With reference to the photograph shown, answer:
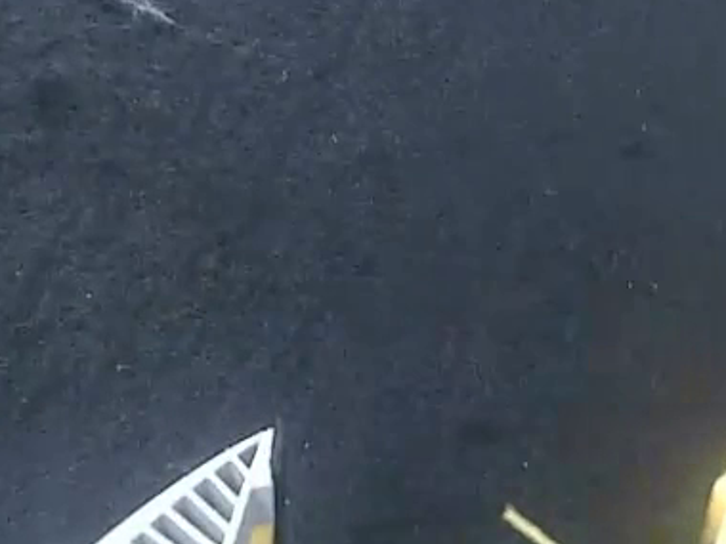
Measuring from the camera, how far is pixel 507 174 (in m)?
0.250

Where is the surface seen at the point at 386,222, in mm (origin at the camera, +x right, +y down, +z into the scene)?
(6, -13, 234)

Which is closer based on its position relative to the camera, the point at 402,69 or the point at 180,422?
the point at 180,422

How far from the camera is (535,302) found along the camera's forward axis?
0.227 m

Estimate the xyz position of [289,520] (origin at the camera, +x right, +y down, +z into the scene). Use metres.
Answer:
(-0.016, 0.053, 0.184)

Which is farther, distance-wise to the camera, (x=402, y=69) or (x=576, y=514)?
(x=402, y=69)

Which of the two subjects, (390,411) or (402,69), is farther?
(402,69)

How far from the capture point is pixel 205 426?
0.633ft

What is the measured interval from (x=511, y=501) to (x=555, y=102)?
132mm

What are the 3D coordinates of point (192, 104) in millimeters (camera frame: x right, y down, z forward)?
(-47, -46, 247)

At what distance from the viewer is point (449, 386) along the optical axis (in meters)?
0.208

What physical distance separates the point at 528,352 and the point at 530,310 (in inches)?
0.50

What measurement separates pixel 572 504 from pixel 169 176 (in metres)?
0.131

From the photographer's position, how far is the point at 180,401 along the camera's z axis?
195mm

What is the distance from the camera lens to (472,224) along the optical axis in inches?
9.38

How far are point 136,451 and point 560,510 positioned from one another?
0.313 ft

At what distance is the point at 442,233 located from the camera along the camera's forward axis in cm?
23.5

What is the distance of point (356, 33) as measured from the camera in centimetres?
27.4

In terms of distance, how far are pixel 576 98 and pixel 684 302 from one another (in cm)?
7.6

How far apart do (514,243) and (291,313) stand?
0.216 ft

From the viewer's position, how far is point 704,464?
0.678 ft
